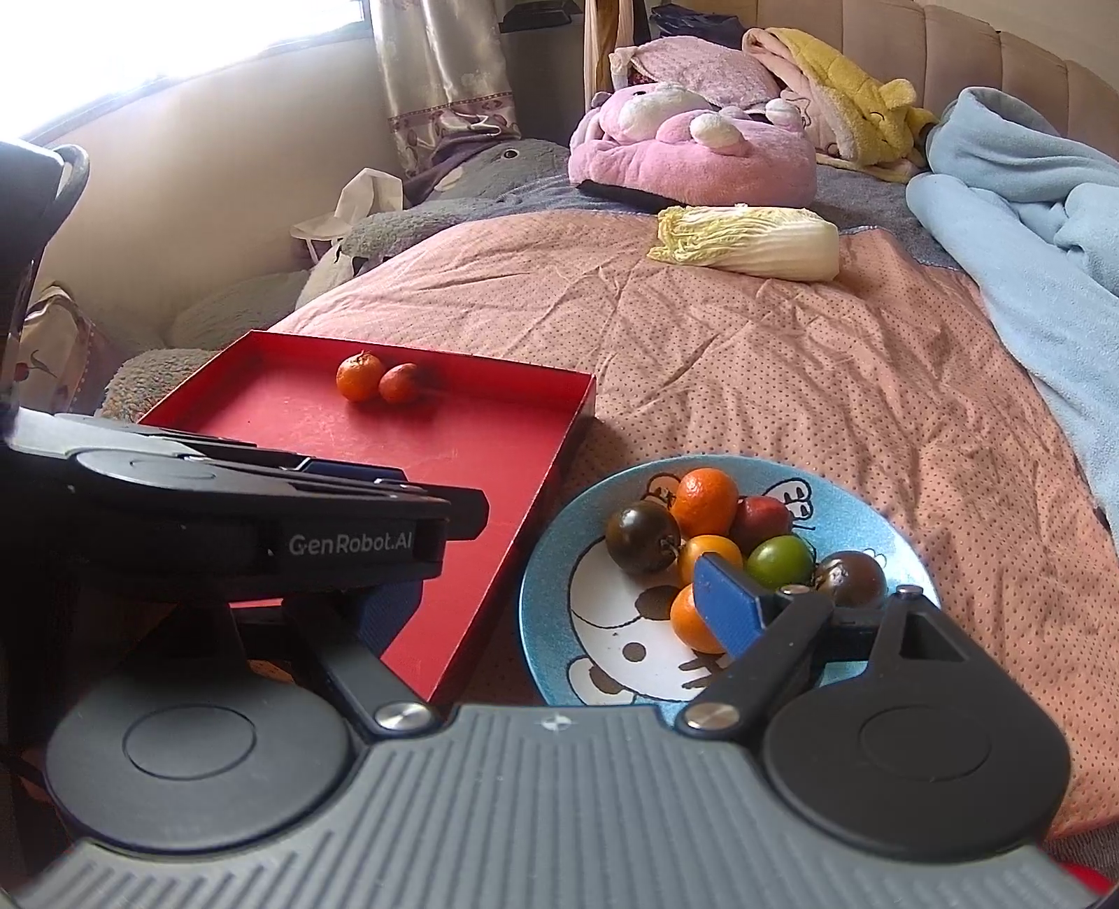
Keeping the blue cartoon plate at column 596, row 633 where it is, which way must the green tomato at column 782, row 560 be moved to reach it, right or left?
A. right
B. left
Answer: B
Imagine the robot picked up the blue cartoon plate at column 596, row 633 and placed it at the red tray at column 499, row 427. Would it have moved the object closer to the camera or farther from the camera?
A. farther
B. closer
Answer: A
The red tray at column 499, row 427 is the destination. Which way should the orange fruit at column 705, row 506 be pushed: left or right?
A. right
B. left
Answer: B
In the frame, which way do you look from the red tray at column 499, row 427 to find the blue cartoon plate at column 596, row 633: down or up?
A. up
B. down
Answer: B
